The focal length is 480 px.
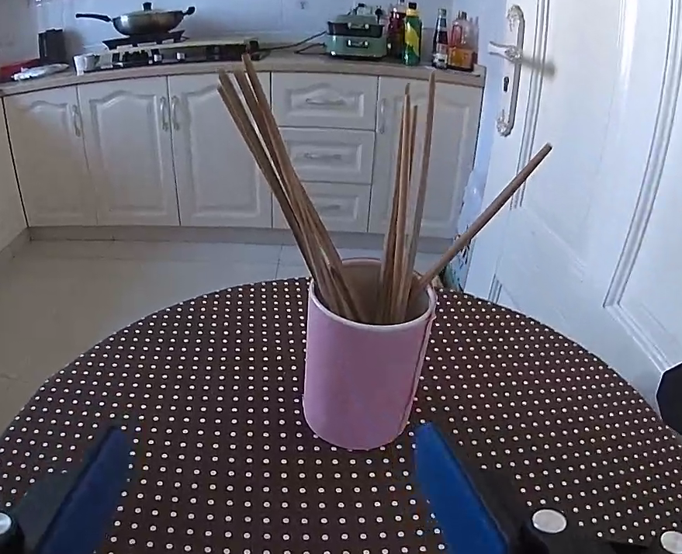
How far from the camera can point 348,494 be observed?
0.28 m

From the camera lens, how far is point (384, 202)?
75.22 inches

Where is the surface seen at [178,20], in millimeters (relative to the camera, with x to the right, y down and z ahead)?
(-643, -1098, 1739)

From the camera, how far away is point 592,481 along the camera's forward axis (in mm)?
293

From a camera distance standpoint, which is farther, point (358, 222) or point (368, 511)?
point (358, 222)

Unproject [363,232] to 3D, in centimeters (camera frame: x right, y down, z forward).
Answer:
(9.4, -18.4, 197.9)

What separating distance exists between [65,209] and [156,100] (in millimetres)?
674

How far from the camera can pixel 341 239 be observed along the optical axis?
197.7 cm

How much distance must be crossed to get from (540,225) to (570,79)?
0.24 meters

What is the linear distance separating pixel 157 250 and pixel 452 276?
1.18m

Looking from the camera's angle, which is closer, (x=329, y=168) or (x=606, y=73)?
(x=606, y=73)

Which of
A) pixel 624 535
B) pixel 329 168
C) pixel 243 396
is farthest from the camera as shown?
pixel 329 168

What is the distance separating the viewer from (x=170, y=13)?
1.69 meters

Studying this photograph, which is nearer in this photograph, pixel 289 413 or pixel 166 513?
pixel 166 513

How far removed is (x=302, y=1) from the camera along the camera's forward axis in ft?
6.33

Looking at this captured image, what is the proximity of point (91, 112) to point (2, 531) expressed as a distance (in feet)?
6.46

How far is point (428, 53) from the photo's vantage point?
184.1 centimetres

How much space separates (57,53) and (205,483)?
2.36 meters

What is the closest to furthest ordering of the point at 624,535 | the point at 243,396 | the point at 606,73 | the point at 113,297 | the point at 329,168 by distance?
the point at 624,535 → the point at 243,396 → the point at 606,73 → the point at 113,297 → the point at 329,168

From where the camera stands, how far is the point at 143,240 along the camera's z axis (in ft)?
6.33

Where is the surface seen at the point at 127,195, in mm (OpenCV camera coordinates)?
(-880, -354, 1847)

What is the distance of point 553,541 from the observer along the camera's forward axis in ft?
0.23

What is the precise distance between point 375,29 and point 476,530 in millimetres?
1890
